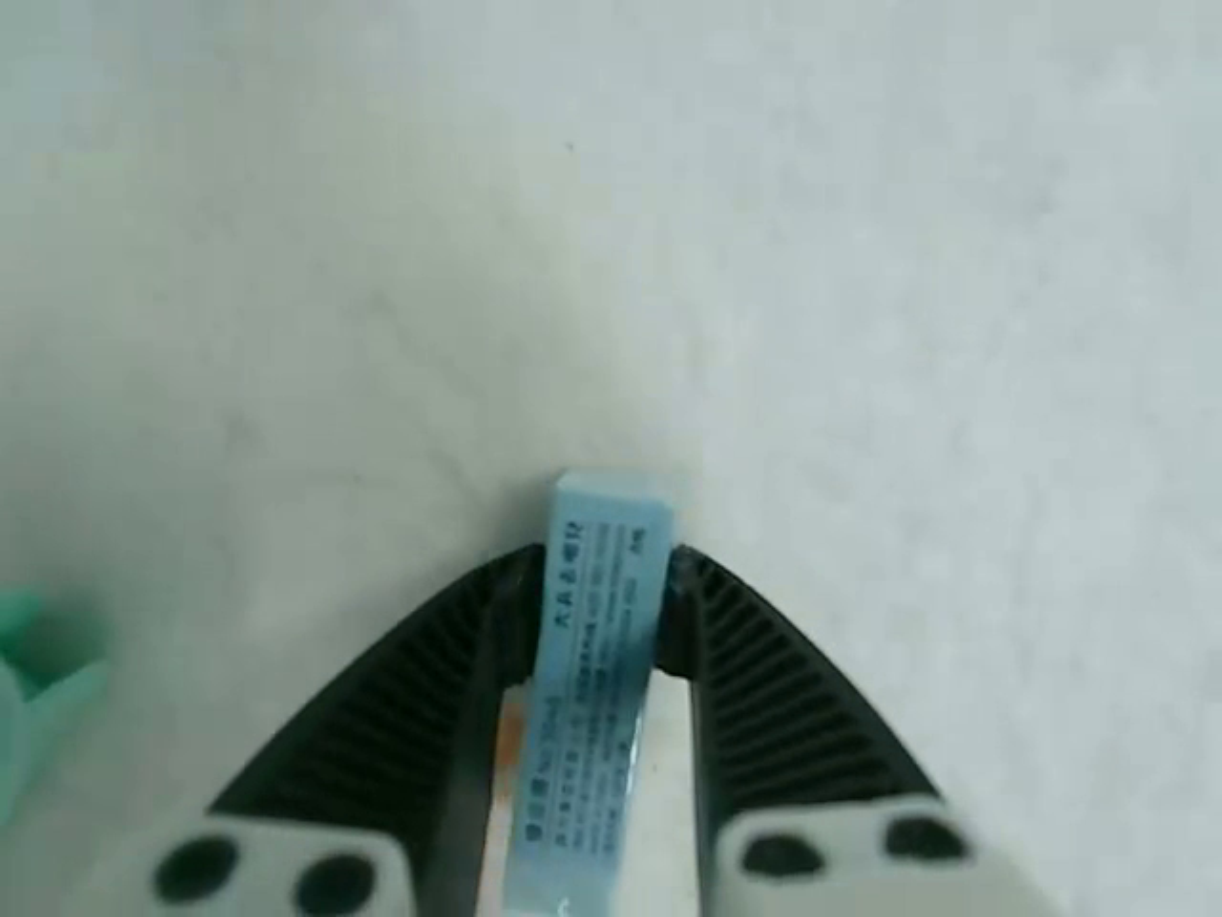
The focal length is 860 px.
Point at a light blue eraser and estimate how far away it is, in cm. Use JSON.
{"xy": [594, 660], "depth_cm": 12.4}
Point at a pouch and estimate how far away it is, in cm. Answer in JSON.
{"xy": [29, 667], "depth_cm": 15.0}
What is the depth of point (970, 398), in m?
0.143
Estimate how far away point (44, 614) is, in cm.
14.8
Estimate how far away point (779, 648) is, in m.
0.112
